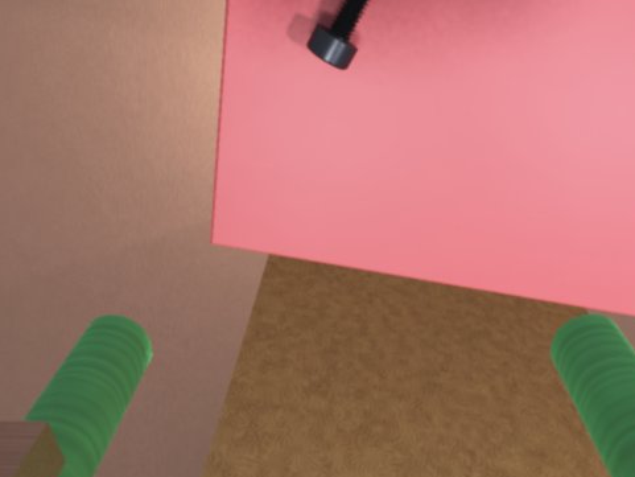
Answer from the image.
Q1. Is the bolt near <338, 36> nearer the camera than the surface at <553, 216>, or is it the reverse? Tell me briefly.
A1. It's the bolt near <338, 36>.

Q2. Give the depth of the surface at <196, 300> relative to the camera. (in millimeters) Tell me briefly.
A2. Maybe 1378 mm.

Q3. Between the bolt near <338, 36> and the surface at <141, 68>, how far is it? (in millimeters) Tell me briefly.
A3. Estimated: 984 mm.

